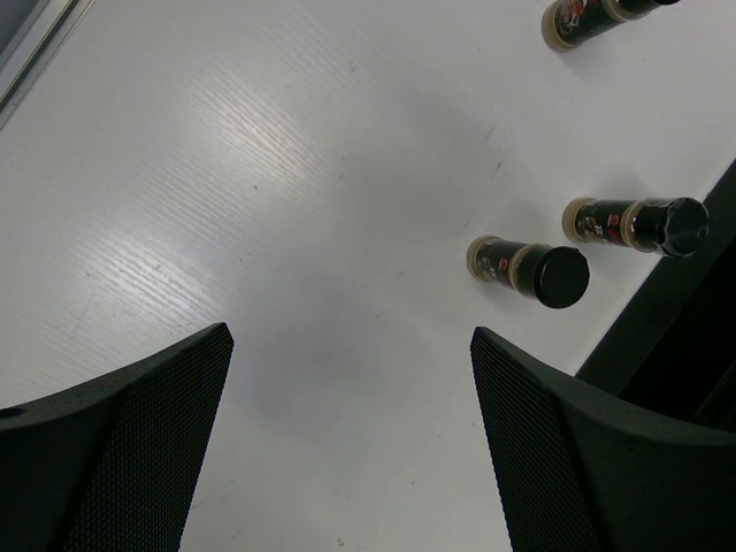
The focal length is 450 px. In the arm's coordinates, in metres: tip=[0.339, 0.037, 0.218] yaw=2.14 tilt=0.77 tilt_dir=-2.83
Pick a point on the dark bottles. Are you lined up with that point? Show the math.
Dark bottles: at (529, 267)
Spot straight below the gripper: (298, 265)
Gap right in the picture ≈ 0.140 m
Gap up in the picture ≈ 0.005 m
Picture right, in the arm's axes = (cos(yaw), sin(yaw)) = (cos(2.14), sin(2.14)) = (-0.539, 0.842)
Picture up, in the arm's axes = (-sin(yaw), cos(yaw)) = (-0.842, -0.539)
Move = gap right × picture right + gap up × picture up = 0.140 × (-0.539, 0.842) + 0.005 × (-0.842, -0.539) = (-0.080, 0.115) m
Goal = tip + move = (0.339, 0.037) + (-0.080, 0.115) = (0.259, 0.152) m
Distance to move = √((-0.080)² + 0.115²) = 0.140 m
Lined up (within 0.02 m)? 0.140 ≥ 0.02, so no
